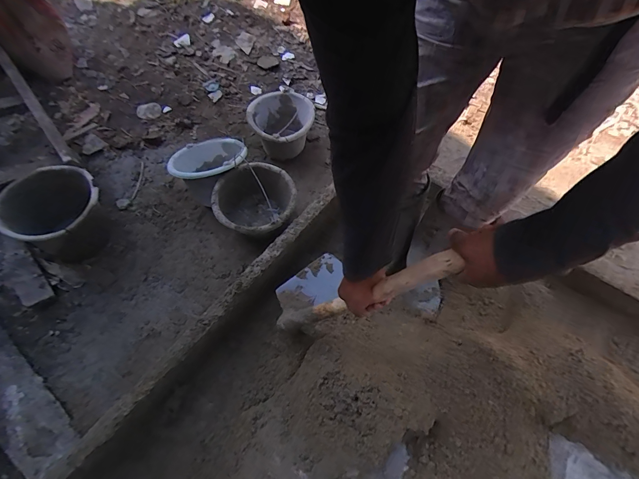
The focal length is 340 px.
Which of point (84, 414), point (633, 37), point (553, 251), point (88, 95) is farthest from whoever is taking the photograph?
point (88, 95)

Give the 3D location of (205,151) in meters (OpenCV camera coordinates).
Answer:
(-0.417, -0.321, 1.250)

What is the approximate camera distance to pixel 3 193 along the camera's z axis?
988mm

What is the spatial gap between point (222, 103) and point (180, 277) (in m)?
0.833

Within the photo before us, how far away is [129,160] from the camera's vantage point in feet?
4.446

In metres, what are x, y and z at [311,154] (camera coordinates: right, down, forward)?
(-0.030, -0.338, 1.356)

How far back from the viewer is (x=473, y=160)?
68.9cm

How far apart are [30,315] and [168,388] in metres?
0.564

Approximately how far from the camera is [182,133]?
1431 millimetres

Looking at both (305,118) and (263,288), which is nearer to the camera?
(263,288)

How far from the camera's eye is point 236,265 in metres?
1.105

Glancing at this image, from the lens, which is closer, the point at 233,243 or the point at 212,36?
the point at 233,243

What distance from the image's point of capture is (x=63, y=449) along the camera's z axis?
2.750ft

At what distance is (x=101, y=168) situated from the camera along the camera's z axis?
4.329ft

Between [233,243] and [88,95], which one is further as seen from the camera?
[88,95]

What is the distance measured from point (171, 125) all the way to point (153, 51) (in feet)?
1.784

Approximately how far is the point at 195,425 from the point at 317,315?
51.4 cm

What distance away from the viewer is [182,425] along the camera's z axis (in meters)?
0.928

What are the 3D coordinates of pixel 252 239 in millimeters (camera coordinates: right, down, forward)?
(-223, -1, 1132)

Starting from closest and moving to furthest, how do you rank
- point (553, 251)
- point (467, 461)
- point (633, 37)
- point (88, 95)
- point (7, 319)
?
point (553, 251) → point (633, 37) → point (467, 461) → point (7, 319) → point (88, 95)

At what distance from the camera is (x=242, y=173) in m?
1.126

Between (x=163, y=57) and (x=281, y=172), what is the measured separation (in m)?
1.110

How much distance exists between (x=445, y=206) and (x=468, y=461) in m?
0.534
